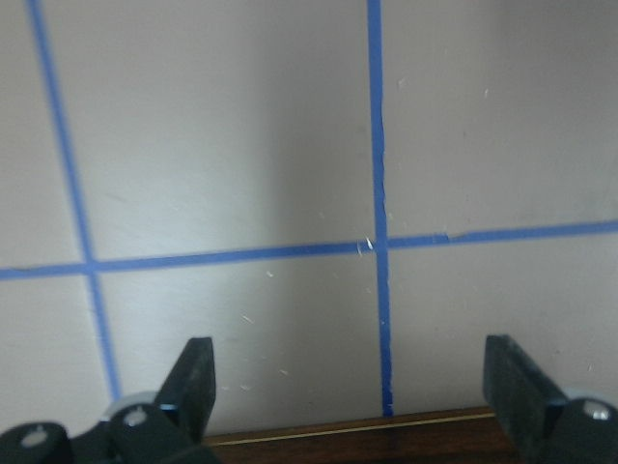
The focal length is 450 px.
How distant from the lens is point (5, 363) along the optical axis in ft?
1.27

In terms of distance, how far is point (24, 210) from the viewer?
0.36 metres

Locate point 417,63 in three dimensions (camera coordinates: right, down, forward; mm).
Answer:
(75, -125, 337)

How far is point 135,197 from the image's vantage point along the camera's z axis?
356 millimetres

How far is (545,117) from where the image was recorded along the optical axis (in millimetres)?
349

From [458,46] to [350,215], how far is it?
0.15 m

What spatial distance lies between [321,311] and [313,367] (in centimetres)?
5.2

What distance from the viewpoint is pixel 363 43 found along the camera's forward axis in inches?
13.11

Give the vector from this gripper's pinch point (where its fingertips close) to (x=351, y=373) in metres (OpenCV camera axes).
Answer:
(0.019, 0.086, 0.236)

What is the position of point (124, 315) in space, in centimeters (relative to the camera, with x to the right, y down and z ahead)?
(-16.2, 7.1, 37.9)

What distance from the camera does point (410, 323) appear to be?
386 mm

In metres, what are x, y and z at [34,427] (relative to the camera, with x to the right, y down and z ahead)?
(-0.059, 0.041, 0.094)

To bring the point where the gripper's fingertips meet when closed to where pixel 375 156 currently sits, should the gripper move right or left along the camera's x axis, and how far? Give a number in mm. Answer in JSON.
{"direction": "right", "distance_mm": 34}

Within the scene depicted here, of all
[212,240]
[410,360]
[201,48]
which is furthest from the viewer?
[410,360]

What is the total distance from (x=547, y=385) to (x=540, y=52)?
0.30m

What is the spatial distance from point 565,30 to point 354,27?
156mm

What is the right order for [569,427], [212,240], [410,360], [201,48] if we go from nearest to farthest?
[569,427] < [201,48] < [212,240] < [410,360]

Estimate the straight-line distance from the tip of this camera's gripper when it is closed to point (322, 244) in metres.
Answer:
0.21

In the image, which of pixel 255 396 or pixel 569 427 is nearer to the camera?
pixel 569 427

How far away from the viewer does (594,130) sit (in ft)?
1.15

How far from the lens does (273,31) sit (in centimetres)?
33.0

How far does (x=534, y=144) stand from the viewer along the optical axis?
353 mm

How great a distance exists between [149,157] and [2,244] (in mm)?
142

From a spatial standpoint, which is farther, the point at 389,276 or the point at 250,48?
the point at 389,276

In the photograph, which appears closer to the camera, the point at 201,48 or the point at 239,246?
the point at 201,48

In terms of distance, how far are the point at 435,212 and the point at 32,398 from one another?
38.3 centimetres

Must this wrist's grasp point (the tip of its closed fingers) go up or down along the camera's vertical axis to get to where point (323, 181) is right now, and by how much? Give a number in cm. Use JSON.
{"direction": "up", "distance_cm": 7.8}
